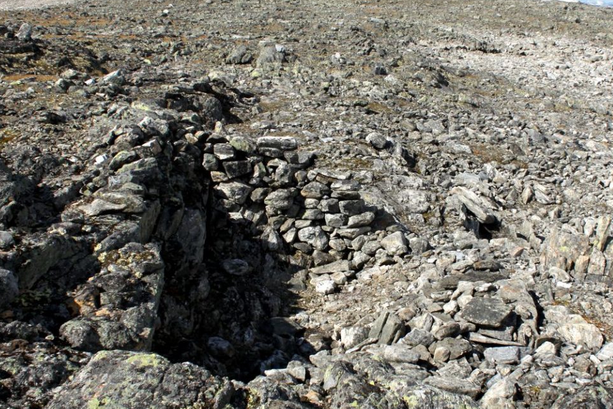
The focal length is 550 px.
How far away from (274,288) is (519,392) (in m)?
4.50

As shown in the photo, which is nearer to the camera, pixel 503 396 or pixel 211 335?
pixel 503 396

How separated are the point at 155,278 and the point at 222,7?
2312 cm

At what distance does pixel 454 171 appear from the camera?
41.7 ft

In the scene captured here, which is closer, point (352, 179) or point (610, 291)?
point (610, 291)

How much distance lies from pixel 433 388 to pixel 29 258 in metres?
4.71

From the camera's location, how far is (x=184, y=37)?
21.5 meters

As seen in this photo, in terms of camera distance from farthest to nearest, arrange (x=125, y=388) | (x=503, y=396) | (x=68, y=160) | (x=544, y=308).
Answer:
1. (x=68, y=160)
2. (x=544, y=308)
3. (x=503, y=396)
4. (x=125, y=388)

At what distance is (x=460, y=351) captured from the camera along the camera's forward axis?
22.7 feet

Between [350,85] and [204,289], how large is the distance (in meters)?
10.00

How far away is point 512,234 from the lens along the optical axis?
1088 centimetres

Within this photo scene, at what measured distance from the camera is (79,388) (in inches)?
188

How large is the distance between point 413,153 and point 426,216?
2.88 meters

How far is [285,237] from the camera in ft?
33.3

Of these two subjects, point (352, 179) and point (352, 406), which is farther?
point (352, 179)

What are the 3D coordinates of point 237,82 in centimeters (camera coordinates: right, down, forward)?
(-198, -361, 1679)

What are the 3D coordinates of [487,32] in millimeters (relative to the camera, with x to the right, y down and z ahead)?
(8668, -8227, 25684)

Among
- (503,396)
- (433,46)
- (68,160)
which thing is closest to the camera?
(503,396)

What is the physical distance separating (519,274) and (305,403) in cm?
534

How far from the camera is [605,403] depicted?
5.90 m

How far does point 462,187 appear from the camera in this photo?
39.5 feet

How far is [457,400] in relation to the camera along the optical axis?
16.2 ft

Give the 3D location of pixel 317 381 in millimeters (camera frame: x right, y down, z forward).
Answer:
(134, 1902, 5962)
